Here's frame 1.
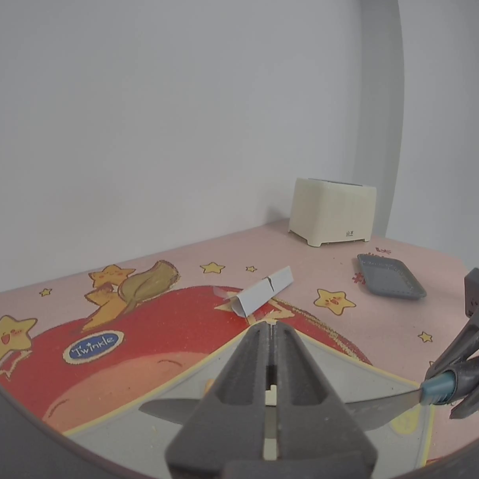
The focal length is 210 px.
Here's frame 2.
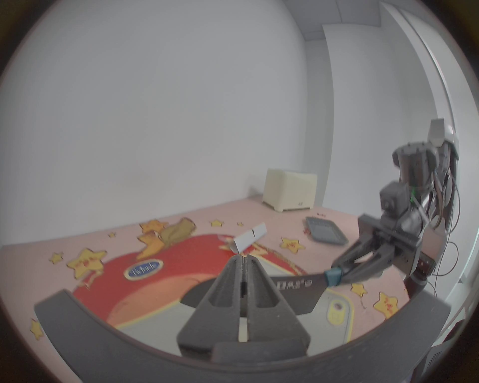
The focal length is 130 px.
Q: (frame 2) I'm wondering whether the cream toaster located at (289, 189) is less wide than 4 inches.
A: Nope
